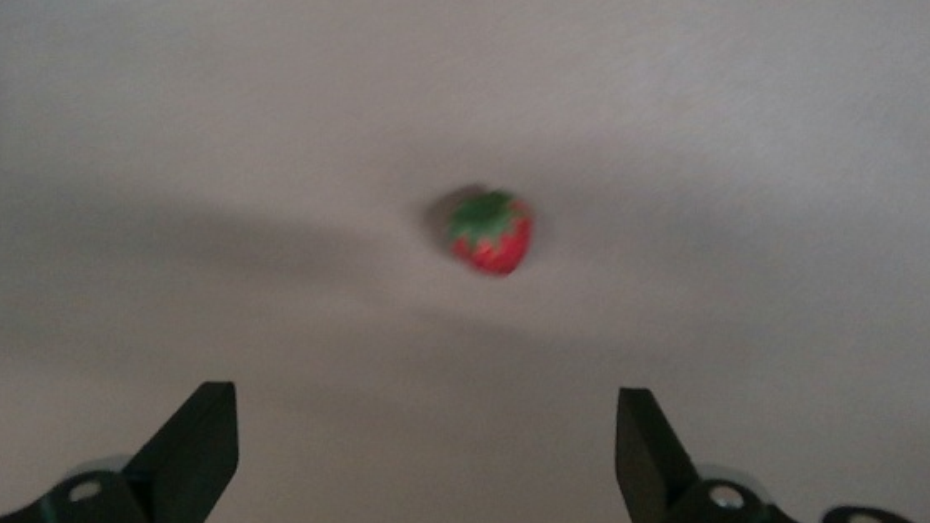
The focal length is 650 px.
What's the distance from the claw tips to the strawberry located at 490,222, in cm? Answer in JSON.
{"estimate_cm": 9}
